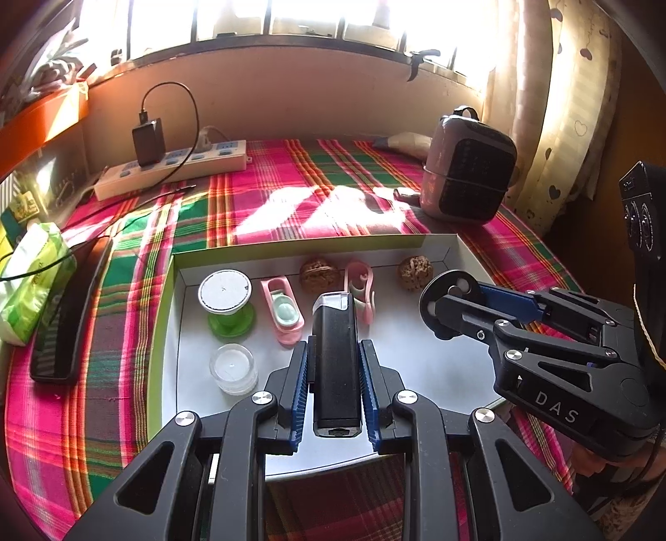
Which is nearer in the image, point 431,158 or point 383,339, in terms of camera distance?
point 383,339

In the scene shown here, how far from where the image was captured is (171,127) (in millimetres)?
349

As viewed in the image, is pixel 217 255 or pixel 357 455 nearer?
pixel 357 455

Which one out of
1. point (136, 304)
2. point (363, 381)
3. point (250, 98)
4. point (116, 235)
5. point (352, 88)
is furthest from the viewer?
point (352, 88)

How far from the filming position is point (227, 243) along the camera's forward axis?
219mm

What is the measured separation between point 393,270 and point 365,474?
0.528ft

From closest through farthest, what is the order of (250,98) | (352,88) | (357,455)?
(357,455) → (250,98) → (352,88)

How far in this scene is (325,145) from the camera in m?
0.429

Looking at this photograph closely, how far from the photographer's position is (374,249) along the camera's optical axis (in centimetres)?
20.3

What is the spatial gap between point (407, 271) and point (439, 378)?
0.276ft

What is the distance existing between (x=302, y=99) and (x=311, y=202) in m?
0.292

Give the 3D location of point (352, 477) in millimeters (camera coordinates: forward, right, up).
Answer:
(112, 11, -108)

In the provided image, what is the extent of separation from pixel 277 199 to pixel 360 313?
0.170 meters

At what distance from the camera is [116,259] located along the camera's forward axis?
188 millimetres

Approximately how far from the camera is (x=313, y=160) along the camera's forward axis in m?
0.369

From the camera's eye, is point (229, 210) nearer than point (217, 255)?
No

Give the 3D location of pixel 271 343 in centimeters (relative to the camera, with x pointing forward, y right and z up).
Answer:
(16.0, -4.0, -4.0)

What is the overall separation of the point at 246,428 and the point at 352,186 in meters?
0.316

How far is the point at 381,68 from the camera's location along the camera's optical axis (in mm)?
375

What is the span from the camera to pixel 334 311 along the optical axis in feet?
0.379

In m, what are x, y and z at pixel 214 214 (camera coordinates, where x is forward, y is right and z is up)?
(0.246, -0.126, 0.072)

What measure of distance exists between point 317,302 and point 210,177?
283mm

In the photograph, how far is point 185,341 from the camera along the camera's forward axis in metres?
0.150
